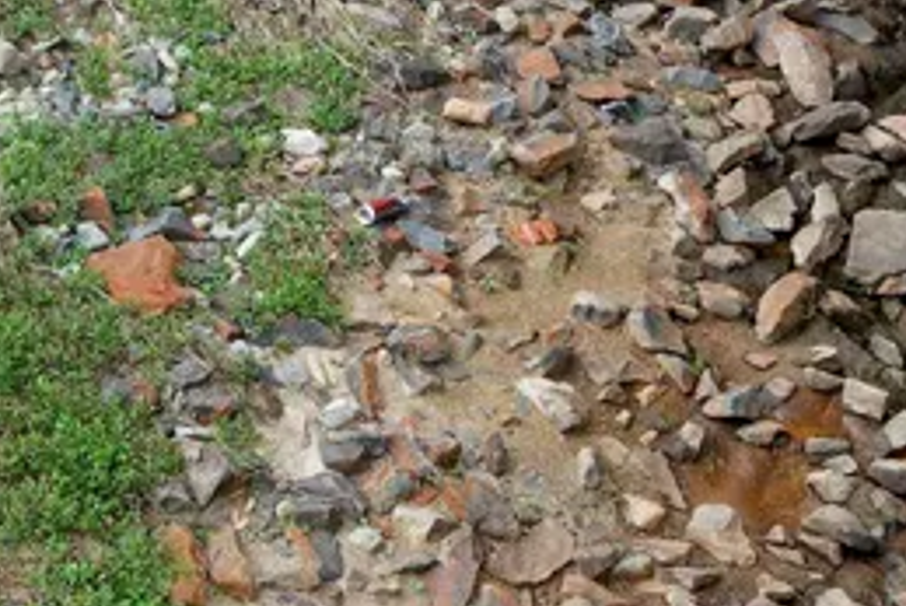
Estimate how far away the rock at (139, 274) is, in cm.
504.3
